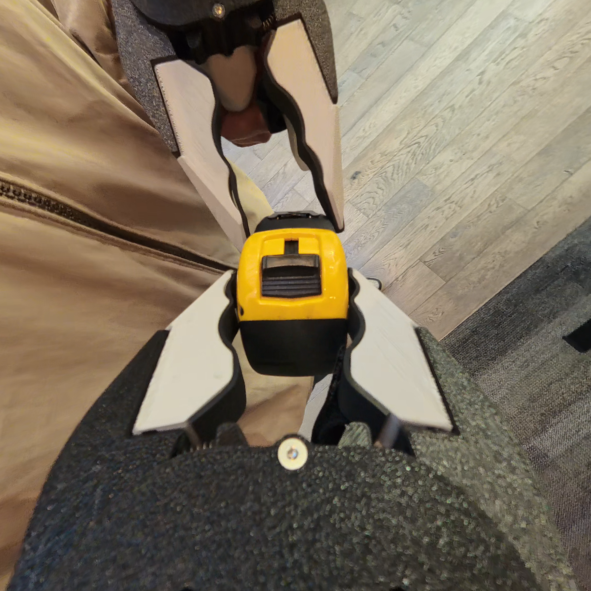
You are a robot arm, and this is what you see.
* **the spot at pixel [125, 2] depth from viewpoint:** 11 cm
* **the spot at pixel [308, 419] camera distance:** 115 cm
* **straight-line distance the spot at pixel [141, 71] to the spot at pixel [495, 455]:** 19 cm
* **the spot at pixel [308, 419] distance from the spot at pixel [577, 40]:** 215 cm
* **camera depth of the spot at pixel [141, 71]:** 12 cm
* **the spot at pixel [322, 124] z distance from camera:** 13 cm
